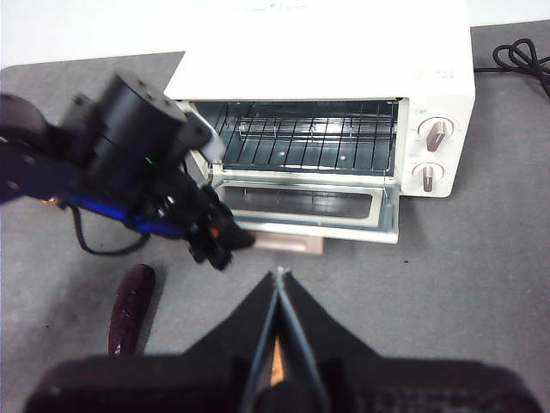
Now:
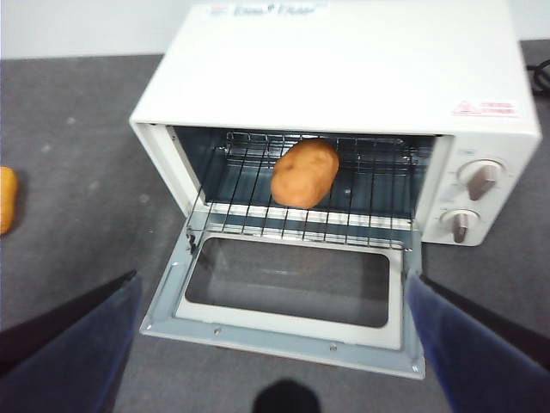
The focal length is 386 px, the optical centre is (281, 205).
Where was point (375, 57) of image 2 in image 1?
[354, 41]
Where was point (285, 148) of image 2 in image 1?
[288, 123]
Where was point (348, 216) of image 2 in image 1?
[342, 175]
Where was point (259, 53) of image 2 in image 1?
[261, 43]
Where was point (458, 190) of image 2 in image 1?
[421, 145]
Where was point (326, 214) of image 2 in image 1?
[324, 175]
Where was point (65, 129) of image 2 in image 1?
hidden
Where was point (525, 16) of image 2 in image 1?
[508, 1]
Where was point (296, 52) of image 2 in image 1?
[291, 40]
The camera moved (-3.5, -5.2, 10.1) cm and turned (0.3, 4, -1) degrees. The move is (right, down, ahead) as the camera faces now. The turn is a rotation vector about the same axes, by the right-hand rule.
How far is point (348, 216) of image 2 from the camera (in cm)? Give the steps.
Match in image 1: (342, 175)
Lens distortion: small
Corrected for the turn = (342, 175) rotated by (-0.3, -4, 1) degrees = (315, 178)
Shift in y = 178 − 216 = -38 px
Pixels from centre = 178 − 205 = -27 px
Depth = (focal length × move down − pixels from centre × move ahead) / shift = (386 × (-5.2) − (-27) × 10.1) / (-38) = (-2007.2 − (-272.7)) / (-38) = -1734.5 / (-38) = 45.6 cm
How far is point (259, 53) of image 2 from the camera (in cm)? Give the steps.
Match in image 1: (261, 43)
Lens distortion: small
Corrected for the turn = (261, 43) rotated by (-0.3, -4, 1) degrees = (237, 44)
Shift in x = 237 − 259 = -22 px
Pixels from centre = 237 − 281 = -44 px
Depth = (focal length × move right − pixels from centre × move ahead) / shift = (386 × (-3.5) − (-44) × 10.1) / (-22) = (-1351 − (-444.4)) / (-22) = -906.6 / (-22) = 41.2 cm
